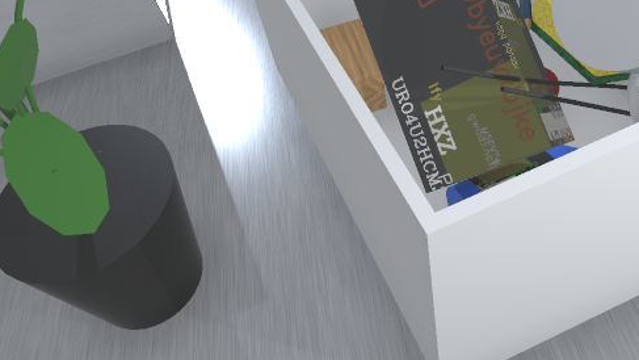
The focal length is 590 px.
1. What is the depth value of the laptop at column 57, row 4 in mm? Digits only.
643
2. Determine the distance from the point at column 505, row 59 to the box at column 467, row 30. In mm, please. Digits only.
34
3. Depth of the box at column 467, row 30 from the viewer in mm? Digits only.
399
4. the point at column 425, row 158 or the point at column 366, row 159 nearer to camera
point at column 366, row 159
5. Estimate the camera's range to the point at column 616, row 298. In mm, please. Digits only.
442
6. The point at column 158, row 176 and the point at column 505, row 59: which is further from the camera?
point at column 158, row 176
